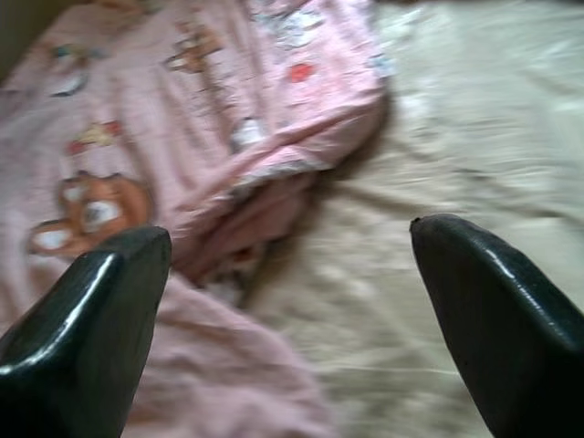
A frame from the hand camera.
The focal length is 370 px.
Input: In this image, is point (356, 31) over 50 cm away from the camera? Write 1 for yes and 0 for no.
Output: 1
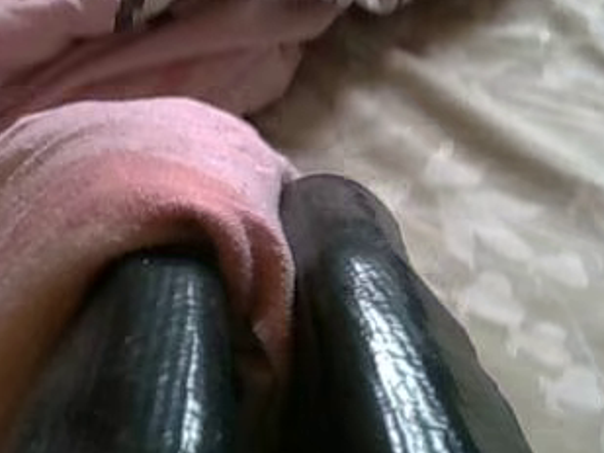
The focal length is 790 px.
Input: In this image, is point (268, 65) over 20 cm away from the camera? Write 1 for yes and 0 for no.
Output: 1
